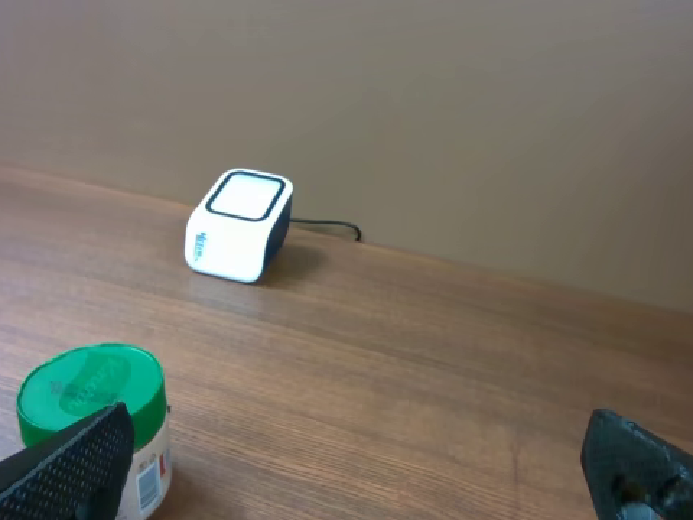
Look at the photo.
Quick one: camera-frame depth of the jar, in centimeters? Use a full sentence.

The depth of the jar is 23.7 cm.

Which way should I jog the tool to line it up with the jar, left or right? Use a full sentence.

Compared with the jaws, the jar is off to the left.

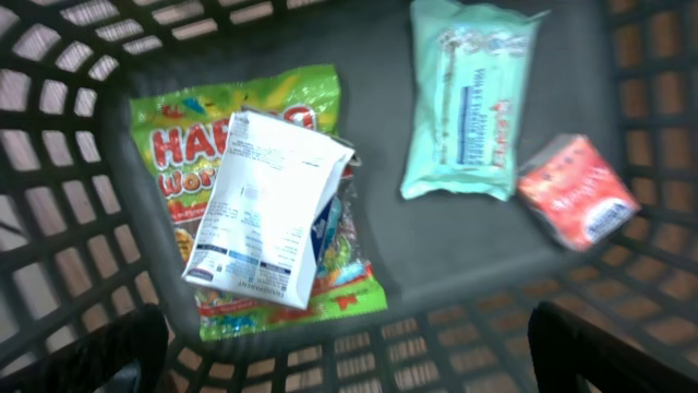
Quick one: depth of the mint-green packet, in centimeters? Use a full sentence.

The depth of the mint-green packet is 21.8 cm.

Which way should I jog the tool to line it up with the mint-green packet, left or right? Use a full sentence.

Compared with the jaws, the mint-green packet is off to the right.

